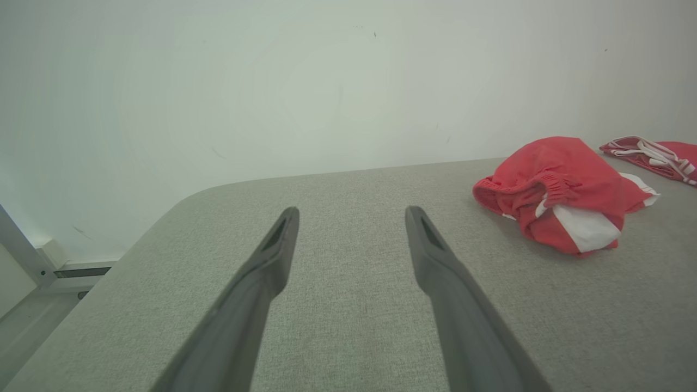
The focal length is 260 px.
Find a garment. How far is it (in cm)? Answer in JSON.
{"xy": [555, 188], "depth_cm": 23.9}
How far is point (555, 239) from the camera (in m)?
0.253
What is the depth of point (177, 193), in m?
0.693
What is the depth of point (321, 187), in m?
0.454
